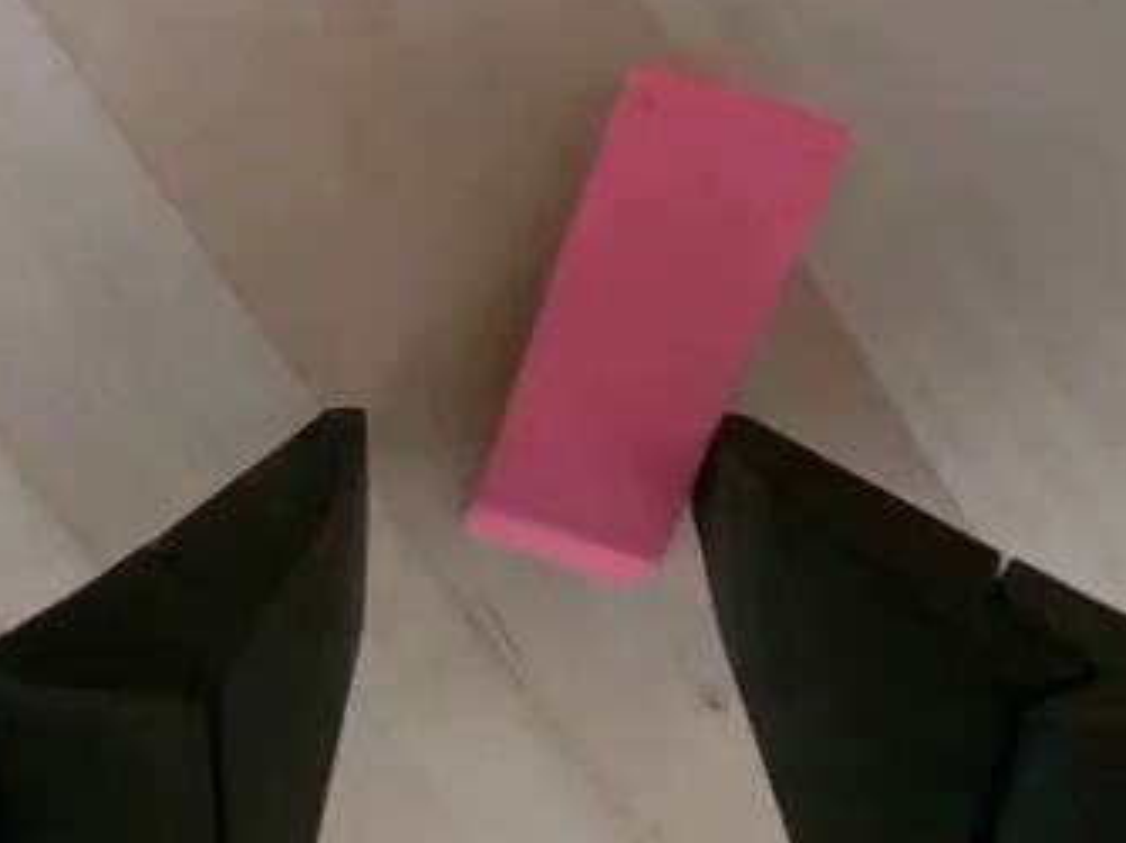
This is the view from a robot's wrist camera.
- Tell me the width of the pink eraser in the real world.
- 1.8 cm
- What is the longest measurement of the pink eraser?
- 4.6 cm
